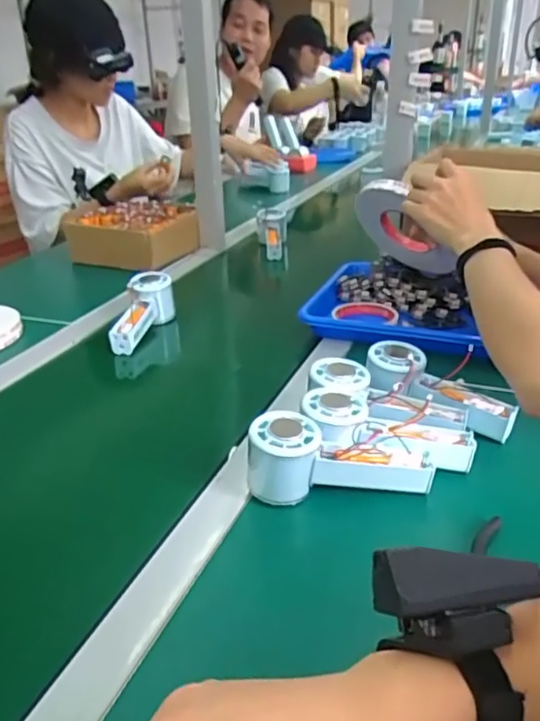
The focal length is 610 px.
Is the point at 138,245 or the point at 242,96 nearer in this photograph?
the point at 138,245

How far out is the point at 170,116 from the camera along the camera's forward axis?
1.936m

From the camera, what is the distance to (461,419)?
1.835 feet

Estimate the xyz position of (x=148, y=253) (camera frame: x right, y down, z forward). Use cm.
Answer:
(-20.3, -17.9, 103.4)

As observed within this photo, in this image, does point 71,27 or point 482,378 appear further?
point 71,27

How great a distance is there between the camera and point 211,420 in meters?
1.757

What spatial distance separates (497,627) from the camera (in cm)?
24.8

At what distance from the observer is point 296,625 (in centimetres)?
45.7

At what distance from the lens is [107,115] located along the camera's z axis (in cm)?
144.9

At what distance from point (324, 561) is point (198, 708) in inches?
10.66

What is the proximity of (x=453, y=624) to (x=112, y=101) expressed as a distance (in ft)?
4.787

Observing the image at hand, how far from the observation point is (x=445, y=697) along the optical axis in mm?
236

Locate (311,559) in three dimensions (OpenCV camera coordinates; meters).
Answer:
(0.033, 0.161, 0.486)

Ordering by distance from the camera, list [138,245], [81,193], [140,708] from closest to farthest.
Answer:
1. [140,708]
2. [138,245]
3. [81,193]

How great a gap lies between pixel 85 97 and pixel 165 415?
2.668 feet

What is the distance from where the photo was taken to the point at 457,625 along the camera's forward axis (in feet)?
0.794

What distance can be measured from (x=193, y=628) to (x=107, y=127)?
1.320 metres

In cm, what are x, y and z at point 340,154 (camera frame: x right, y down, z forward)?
(24.2, -70.7, 211.9)

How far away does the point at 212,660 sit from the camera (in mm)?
418

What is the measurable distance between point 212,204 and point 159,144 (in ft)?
1.881

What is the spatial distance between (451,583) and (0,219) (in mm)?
1743

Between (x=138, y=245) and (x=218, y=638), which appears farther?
(x=138, y=245)

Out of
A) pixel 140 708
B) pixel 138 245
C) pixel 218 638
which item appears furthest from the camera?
pixel 138 245
